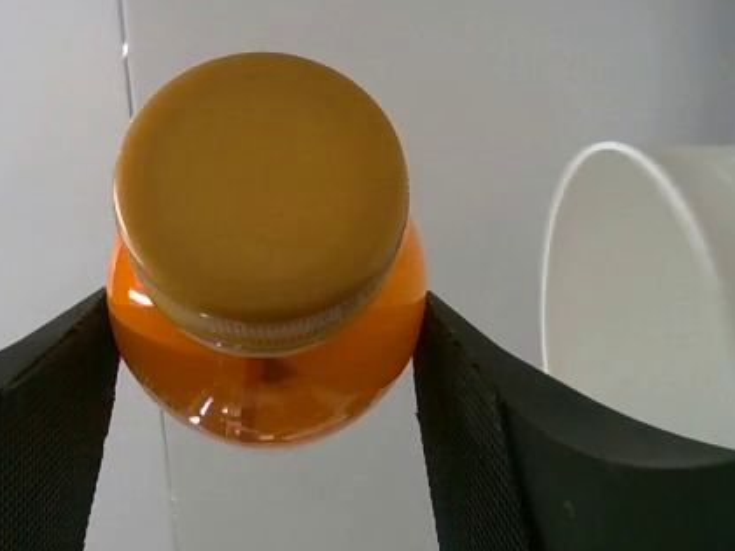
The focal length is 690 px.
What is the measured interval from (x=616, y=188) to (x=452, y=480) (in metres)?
0.241

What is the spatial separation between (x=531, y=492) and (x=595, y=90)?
0.621m

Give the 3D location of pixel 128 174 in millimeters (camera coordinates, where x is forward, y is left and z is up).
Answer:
(91, 33, 14)

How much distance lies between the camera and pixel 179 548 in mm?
695

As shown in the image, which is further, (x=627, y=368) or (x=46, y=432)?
(x=627, y=368)

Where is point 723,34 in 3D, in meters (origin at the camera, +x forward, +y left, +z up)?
(0.629, -0.317, 0.217)

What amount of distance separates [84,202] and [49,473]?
537 millimetres

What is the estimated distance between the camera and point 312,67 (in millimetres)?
98

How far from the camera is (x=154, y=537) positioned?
2.211 feet

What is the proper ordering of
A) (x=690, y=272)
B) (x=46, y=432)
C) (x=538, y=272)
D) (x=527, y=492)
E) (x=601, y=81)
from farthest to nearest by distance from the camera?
1. (x=538, y=272)
2. (x=601, y=81)
3. (x=690, y=272)
4. (x=46, y=432)
5. (x=527, y=492)

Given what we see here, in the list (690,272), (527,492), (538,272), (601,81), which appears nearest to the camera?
(527,492)

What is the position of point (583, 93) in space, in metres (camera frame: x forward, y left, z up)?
(0.635, -0.196, 0.166)

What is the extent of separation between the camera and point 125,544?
67.3 centimetres

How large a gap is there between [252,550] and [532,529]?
27.19 inches

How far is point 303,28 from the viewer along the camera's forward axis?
59.3cm

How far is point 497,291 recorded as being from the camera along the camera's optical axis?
0.682 m

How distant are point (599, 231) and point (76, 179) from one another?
44.5 cm

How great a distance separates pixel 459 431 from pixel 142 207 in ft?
0.191

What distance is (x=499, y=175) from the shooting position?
2.131 feet

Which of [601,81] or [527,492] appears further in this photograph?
[601,81]

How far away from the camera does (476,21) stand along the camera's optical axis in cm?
60.7

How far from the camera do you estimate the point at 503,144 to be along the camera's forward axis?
0.642m
